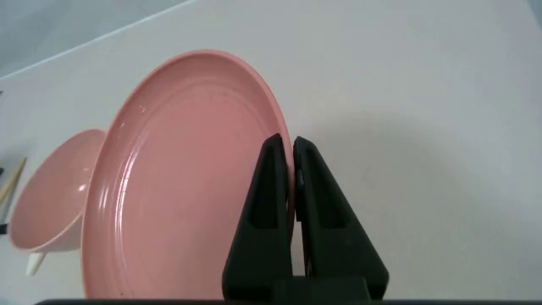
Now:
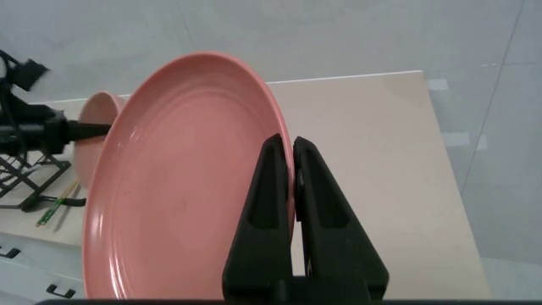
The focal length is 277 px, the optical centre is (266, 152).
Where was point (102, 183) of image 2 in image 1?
moved
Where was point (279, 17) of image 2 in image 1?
out of view
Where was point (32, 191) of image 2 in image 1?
out of view
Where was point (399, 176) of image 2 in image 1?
[452, 123]
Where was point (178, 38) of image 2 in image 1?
out of view
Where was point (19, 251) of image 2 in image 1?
out of view
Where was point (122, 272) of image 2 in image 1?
moved
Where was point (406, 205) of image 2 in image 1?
[475, 189]
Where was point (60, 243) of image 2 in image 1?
out of view
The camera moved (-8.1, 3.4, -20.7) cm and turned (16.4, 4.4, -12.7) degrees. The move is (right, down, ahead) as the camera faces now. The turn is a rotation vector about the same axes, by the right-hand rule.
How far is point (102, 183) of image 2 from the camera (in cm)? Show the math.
In image 1: it moved, so can't triangulate
Depth by eye ≈ 18.2 cm
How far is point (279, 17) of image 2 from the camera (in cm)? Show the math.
In image 1: out of view, so can't triangulate
Depth by eye ≈ 68.8 cm
